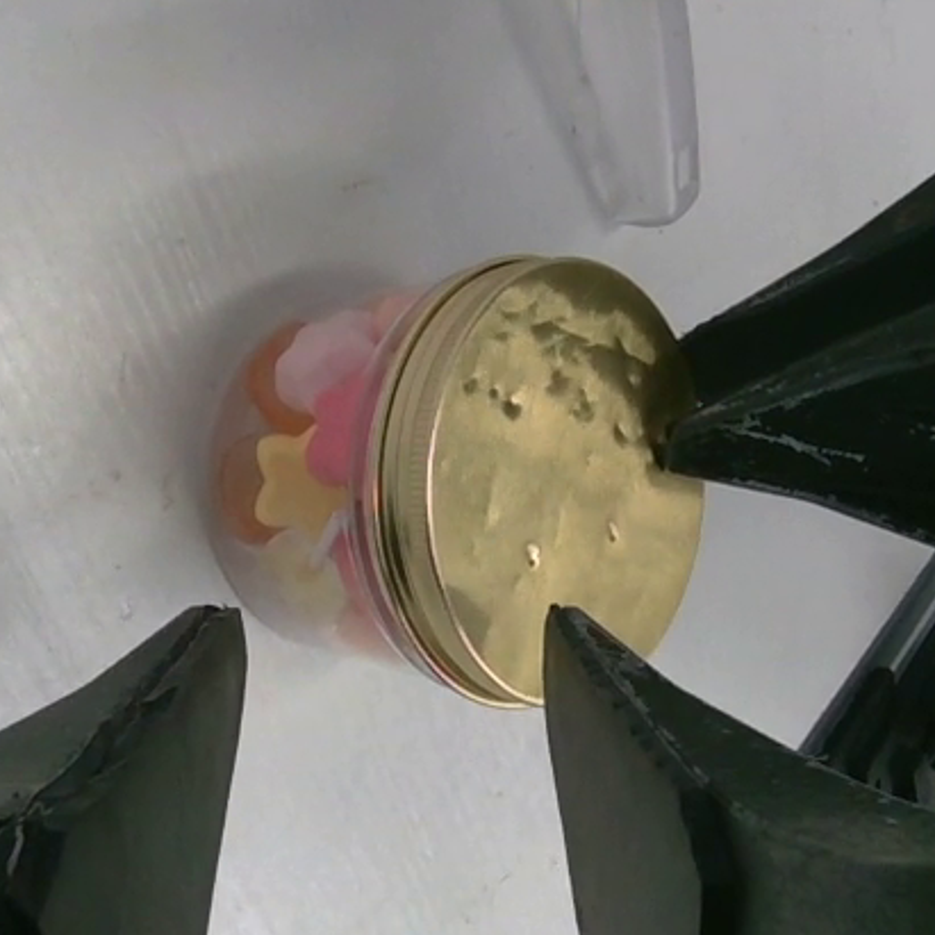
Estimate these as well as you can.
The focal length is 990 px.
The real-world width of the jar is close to 0.088 meters.
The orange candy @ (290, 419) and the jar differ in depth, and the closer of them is the jar.
